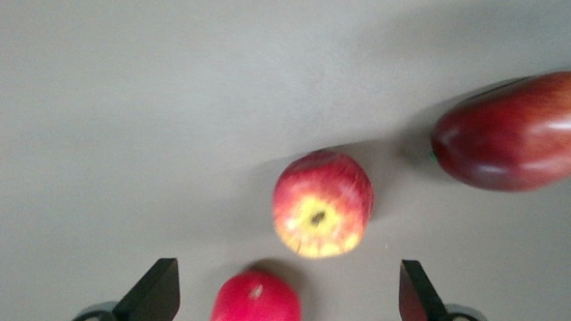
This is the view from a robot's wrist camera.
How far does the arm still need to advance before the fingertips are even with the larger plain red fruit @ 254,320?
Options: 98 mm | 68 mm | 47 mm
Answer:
98 mm
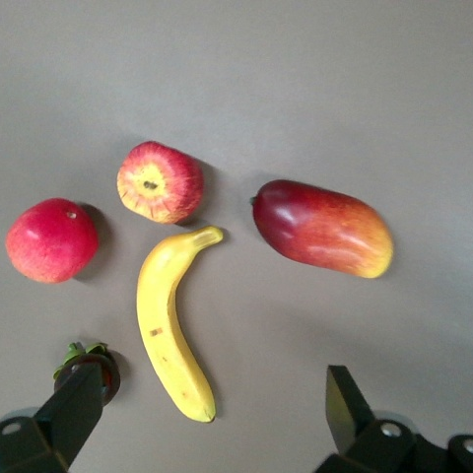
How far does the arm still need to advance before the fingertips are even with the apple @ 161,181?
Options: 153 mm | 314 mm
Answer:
153 mm
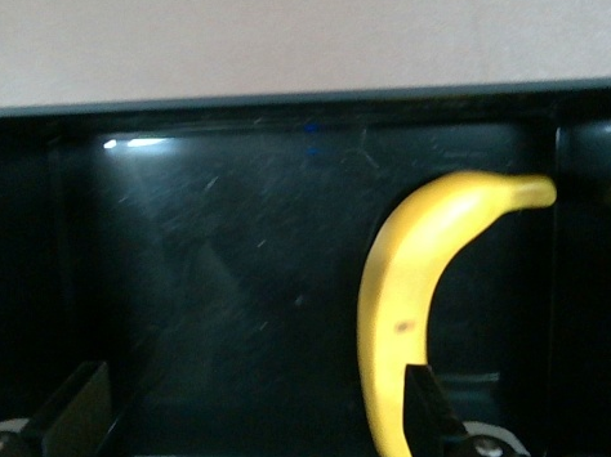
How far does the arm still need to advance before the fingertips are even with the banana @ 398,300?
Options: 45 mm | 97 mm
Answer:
97 mm
